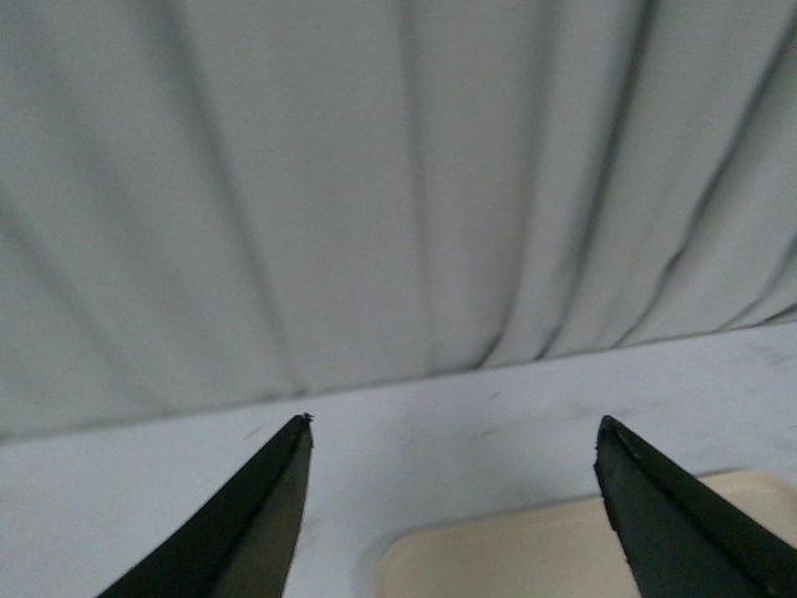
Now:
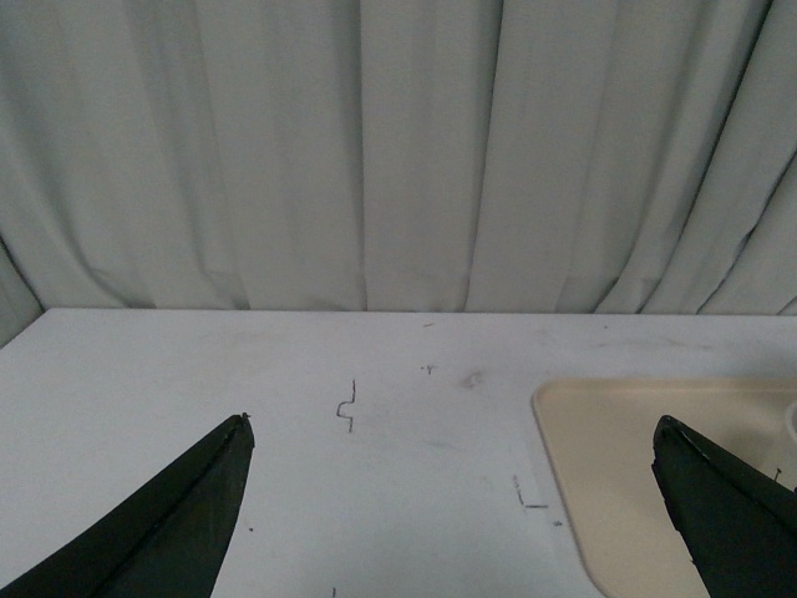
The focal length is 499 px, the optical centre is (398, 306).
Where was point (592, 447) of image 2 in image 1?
out of view
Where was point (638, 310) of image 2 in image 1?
[539, 357]
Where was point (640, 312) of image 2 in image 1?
[542, 358]
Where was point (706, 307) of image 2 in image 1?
[626, 340]
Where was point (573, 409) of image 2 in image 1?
[434, 579]
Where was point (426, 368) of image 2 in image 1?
hidden
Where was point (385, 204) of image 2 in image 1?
[117, 311]
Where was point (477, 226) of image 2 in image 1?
[274, 313]
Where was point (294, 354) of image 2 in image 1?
[48, 528]
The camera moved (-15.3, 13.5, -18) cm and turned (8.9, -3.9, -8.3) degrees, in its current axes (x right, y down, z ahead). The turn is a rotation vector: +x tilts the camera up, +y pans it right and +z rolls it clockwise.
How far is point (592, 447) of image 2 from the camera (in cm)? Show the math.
Same point in image 1: out of view, so can't triangulate
Depth ~ 43.2 cm
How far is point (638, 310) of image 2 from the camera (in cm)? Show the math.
Same point in image 1: (539, 357)
Lens distortion: small
With the camera's turn undone = (539, 357) rotated by (-8.9, 3.9, 8.3) degrees = (566, 463)
Shift in y = 463 - 310 = 153 px
Pixels from centre = 463 - 306 = 157 px
Depth = (focal length * move down - pixels from centre * move ahead) / shift = (499 * 13.5 - 157 * (-18)) / 153 = (6736.5 - (-2826)) / 153 = 9562.5 / 153 = 62.5 cm
